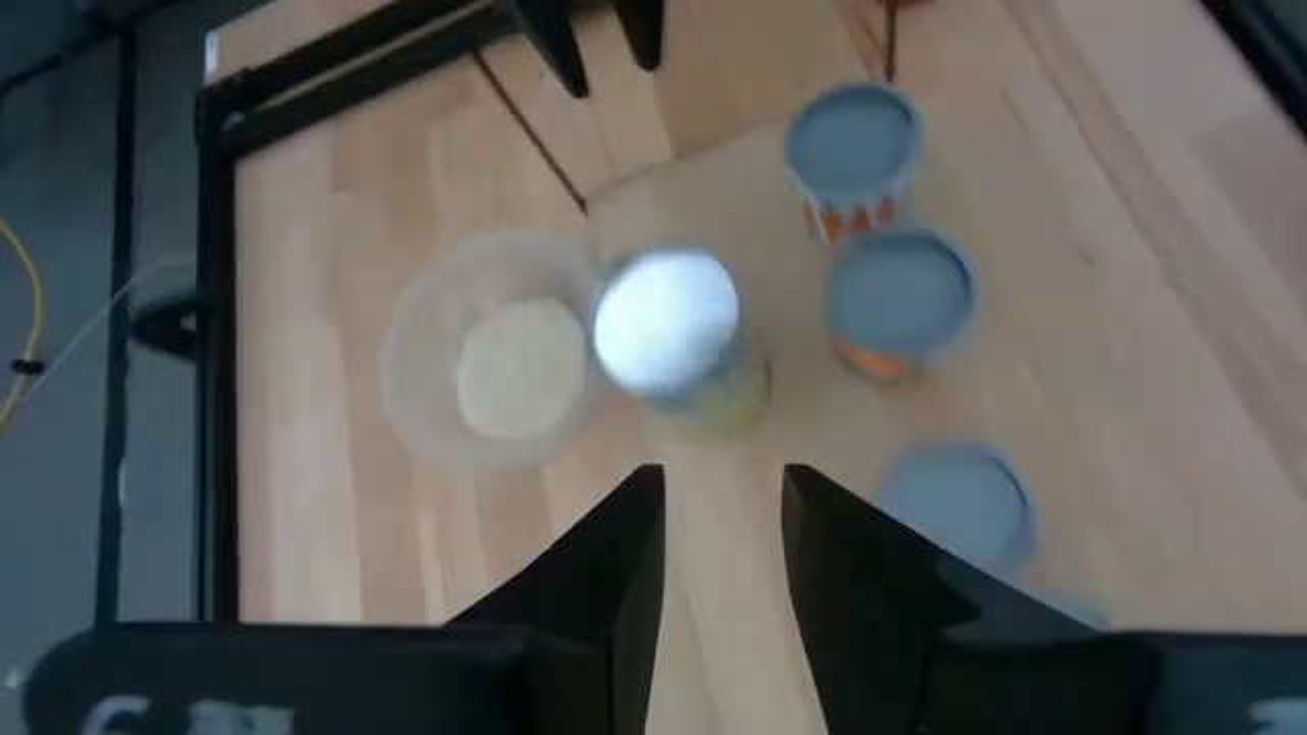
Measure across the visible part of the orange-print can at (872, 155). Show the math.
Physical size ≈ 6.1 cm
Opposite edges: (794, 182), (922, 139)
Apparent size = √((922 - 794)² + (182 - 139)²) = 135 px
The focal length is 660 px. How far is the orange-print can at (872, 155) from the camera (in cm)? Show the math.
Depth = focal length × physical size / apparent size = 660 × 6.1 / 135 = 29.8 cm
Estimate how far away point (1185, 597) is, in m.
0.310
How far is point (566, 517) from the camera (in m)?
0.409
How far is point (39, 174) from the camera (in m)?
2.192
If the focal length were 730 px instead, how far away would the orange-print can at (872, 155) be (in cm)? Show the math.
Depth = focal length × physical size / apparent size = 730 × 6.1 / 135 = 33.0 cm
